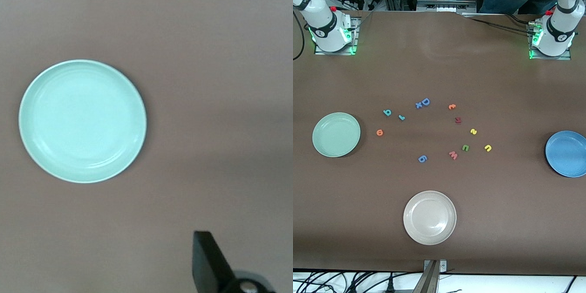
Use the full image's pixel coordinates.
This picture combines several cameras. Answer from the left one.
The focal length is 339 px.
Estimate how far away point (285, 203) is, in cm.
57.4
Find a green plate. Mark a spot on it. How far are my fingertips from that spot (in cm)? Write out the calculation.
Where the fingertips would meet: at (97, 238), depth ~ 16.4 cm
Green plate: at (83, 122), depth ~ 54.6 cm
Forward = object depth - fingertip depth = 54.6 - 16.4 = 38.2 cm
Right of the fingertips ~ -4.8 cm
Down from the fingertips ~ -4.9 cm
Total distance = sqrt(forward**2 + right**2 + down**2) = sqrt(38.2**2 + (-4.8)**2 + (-4.9)**2) = 38.8 cm
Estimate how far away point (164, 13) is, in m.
0.511
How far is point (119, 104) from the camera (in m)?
0.537
